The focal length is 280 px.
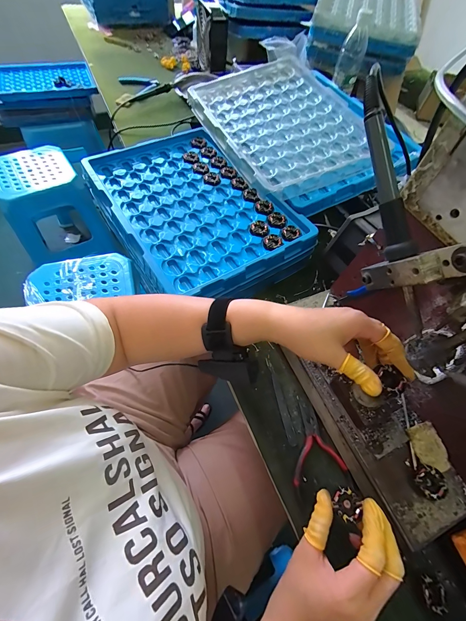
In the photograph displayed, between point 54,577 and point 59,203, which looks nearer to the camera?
point 54,577

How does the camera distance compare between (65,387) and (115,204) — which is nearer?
(65,387)

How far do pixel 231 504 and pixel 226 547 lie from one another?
5.1cm

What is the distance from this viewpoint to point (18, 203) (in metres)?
1.03

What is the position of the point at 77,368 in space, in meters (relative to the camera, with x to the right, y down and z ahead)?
(-0.158, 0.059, 0.283)

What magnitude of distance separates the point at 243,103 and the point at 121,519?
0.74 m

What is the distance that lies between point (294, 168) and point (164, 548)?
0.57 meters

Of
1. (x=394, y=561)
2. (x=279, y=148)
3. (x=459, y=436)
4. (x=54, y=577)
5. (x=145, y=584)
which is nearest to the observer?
(x=54, y=577)

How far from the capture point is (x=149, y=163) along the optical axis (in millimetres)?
553

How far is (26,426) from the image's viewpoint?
0.21m

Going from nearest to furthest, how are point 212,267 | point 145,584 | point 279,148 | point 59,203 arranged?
1. point 145,584
2. point 212,267
3. point 279,148
4. point 59,203

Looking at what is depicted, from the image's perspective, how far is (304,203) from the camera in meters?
0.48

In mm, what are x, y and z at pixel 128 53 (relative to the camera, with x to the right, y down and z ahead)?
(-364, -897, 975)

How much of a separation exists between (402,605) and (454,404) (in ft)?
0.68

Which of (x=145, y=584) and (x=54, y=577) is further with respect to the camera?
(x=145, y=584)

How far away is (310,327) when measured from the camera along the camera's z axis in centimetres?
27.1

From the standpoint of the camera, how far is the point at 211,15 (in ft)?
2.52

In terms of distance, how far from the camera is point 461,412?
0.962ft

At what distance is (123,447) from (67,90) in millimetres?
1529

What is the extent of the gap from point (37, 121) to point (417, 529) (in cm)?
183.7

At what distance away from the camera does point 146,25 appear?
1.04 metres

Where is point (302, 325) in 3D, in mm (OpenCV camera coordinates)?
(69, 15, 273)

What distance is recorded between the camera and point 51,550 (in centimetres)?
18.7
